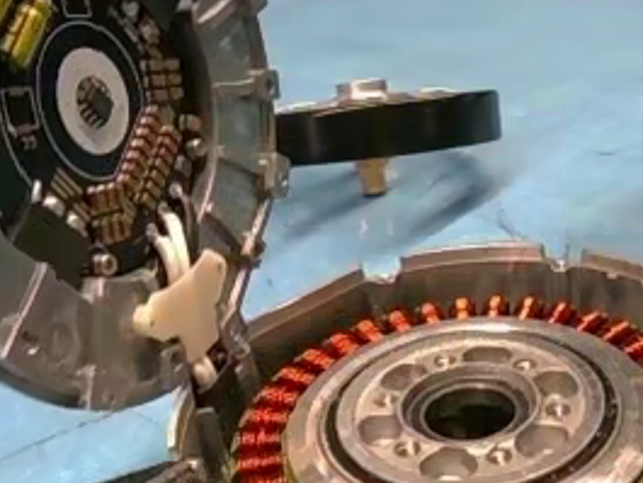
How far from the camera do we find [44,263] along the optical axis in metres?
0.130

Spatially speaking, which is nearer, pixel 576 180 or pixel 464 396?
pixel 464 396

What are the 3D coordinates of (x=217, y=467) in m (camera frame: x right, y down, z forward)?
(-0.017, 0.036, 0.151)

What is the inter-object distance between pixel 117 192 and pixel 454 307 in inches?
2.47

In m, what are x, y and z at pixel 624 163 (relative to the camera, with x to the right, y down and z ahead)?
(0.087, -0.022, 0.272)

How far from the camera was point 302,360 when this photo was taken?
6.59 inches

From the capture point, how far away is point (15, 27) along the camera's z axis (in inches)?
5.09

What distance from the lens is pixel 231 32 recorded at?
172mm

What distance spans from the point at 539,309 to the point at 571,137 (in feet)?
0.464

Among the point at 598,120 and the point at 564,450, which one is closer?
the point at 564,450

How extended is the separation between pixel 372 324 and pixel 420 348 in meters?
0.016

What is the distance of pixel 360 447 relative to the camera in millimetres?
139

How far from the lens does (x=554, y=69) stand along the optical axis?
359 mm

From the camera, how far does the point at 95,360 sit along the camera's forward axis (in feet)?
0.440

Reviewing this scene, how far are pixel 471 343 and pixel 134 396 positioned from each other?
0.056 m

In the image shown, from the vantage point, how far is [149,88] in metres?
0.156

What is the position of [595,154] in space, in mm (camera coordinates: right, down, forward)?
(82, -26, 282)

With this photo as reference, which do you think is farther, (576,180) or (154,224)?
(576,180)

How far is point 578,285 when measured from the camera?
172 millimetres

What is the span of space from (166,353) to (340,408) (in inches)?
1.10

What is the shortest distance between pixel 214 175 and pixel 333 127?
0.372 ft
